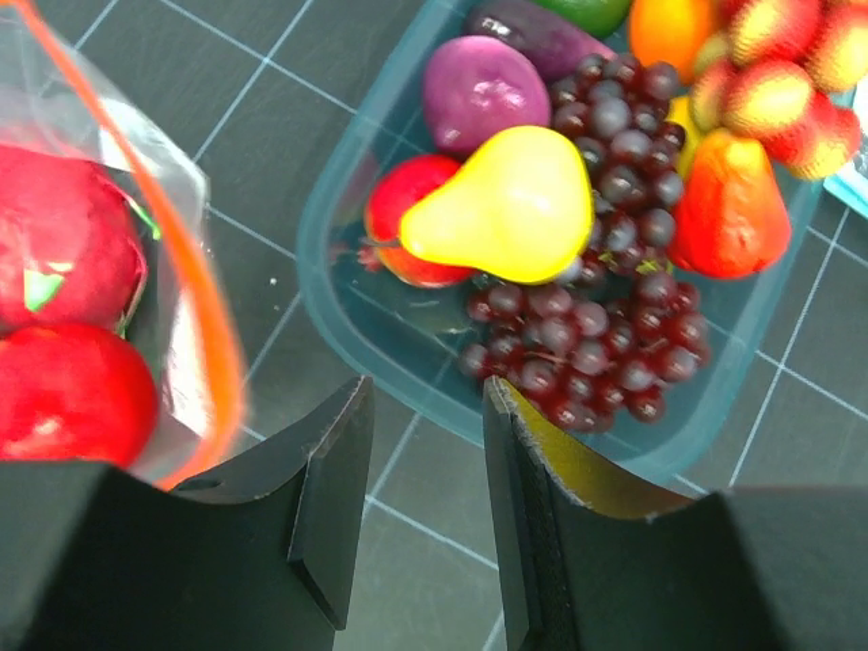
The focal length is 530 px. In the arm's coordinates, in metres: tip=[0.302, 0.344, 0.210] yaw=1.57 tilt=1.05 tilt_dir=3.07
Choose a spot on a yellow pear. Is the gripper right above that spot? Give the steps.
Yellow pear: at (510, 217)
Spot straight below the gripper: (401, 401)
Gap right in the picture: about 0.042 m
Gap up in the picture: about 0.077 m
Picture right, in the arm's axes = (cos(yaw), sin(yaw)) = (cos(1.57), sin(1.57)) = (0.001, 1.000)
Picture up, in the arm's axes = (-sin(yaw), cos(yaw)) = (-1.000, 0.001)
Move = gap right * picture right + gap up * picture up = 0.042 * (0.001, 1.000) + 0.077 * (-1.000, 0.001) = (-0.077, 0.042) m
Goal = tip + move = (0.302, 0.344) + (-0.077, 0.042) = (0.225, 0.386) m
Length of the move = sqrt((-0.077)^2 + 0.042^2) = 0.088 m
Lined up (within 0.02 m)? 0.088 >= 0.02, so no
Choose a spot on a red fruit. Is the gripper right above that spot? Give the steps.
Red fruit: at (76, 387)
Spot straight below the gripper: (401, 401)
Gap right in the picture: about -0.142 m
Gap up in the picture: about 0.005 m
Picture right, in the arm's axes = (cos(yaw), sin(yaw)) = (cos(1.57), sin(1.57)) = (0.001, 1.000)
Picture up, in the arm's axes = (-sin(yaw), cos(yaw)) = (-1.000, 0.001)
Move = gap right * picture right + gap up * picture up = -0.142 * (0.001, 1.000) + 0.005 * (-1.000, 0.001) = (-0.005, -0.142) m
Goal = tip + move = (0.302, 0.344) + (-0.005, -0.142) = (0.297, 0.202) m
Length of the move = sqrt((-0.005)^2 + (-0.142)^2) = 0.142 m
Lined up (within 0.02 m)? 0.142 >= 0.02, so no
